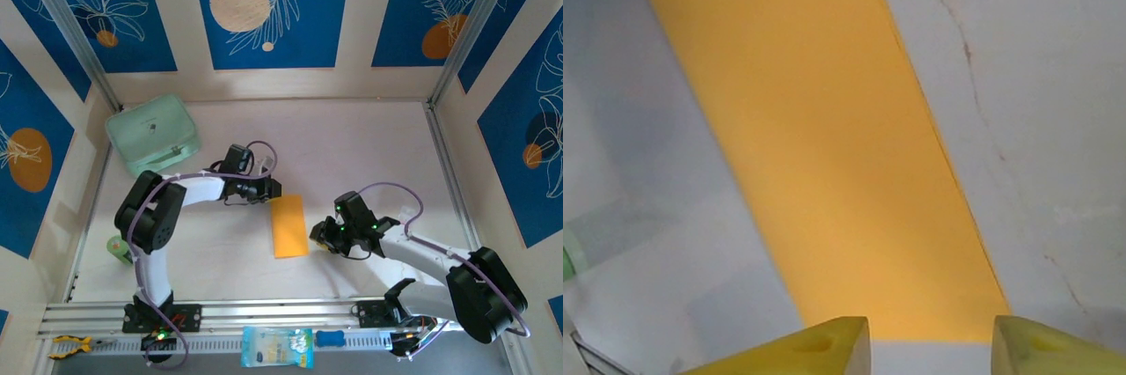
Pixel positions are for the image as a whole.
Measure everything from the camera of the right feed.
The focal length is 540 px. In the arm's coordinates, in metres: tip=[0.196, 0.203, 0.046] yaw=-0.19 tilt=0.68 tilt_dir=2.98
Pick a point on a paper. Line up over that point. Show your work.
Paper: pixel (806, 97)
Where the gripper would land: (1032, 247)
Gap right in the image ≈ -0.073 m
Gap up in the image ≈ 0.018 m
Image right, in the arm's axes = (cos(yaw), sin(yaw)) = (cos(-0.19), sin(-0.19)) = (0.982, -0.189)
Image up, in the arm's axes = (-sin(yaw), cos(yaw)) = (0.189, 0.982)
Move = gap right × image right + gap up × image up = -0.073 × (0.982, -0.189) + 0.018 × (0.189, 0.982) = (-0.068, 0.031) m
Goal = tip + move = (0.196, 0.203) + (-0.068, 0.031) = (0.128, 0.234) m
Distance to move = √((-0.068)² + 0.031²) = 0.075 m
Lined up before moving (within 0.02 m)? 0.075 ≥ 0.02, so no
